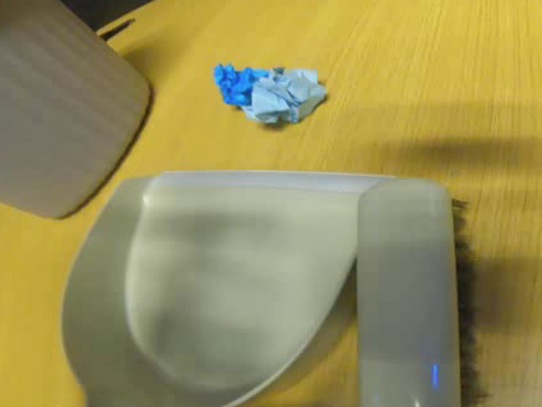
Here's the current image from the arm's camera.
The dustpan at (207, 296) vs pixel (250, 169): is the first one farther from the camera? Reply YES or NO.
NO

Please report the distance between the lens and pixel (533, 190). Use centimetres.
17.0

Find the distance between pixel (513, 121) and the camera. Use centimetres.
19.3

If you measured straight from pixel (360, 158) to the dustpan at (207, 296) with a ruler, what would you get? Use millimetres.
123

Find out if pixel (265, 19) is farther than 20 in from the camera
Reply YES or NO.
NO

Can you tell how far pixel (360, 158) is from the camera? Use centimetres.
22.8

